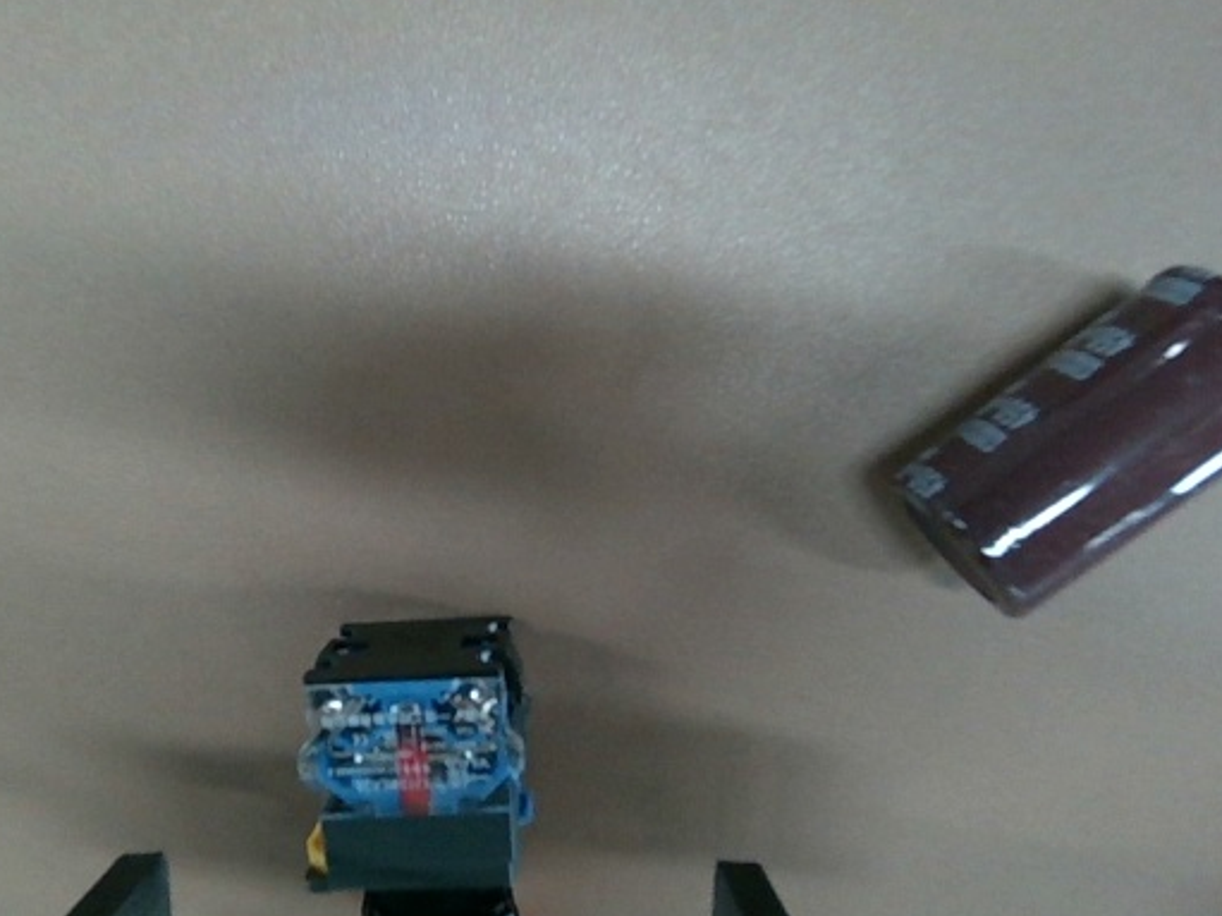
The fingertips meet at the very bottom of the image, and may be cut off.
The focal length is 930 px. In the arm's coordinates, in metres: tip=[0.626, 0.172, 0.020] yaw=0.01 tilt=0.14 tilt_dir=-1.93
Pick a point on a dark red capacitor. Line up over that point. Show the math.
Dark red capacitor: at (1151, 402)
Going straight down, the gripper lands at: (449, 881)
Offset right in the image ≈ 0.104 m
Offset up in the image ≈ 0.084 m
Image right, in the arm's axes = (cos(yaw), sin(yaw)) = (cos(0.01), sin(0.01)) = (1.000, 0.010)
Image up, in the arm's axes = (-sin(yaw), cos(yaw)) = (-0.010, 1.000)
Move = offset right × image right + offset up × image up = 0.104 × (1.000, 0.010) + 0.084 × (-0.010, 1.000) = (0.103, 0.085) m
Goal = tip + move = (0.626, 0.172) + (0.103, 0.085) = (0.729, 0.257) m
Length of the move = √(0.103² + 0.085²) = 0.134 m
Lined up before moving (within 0.02 m)? 0.134 ≥ 0.02, so no
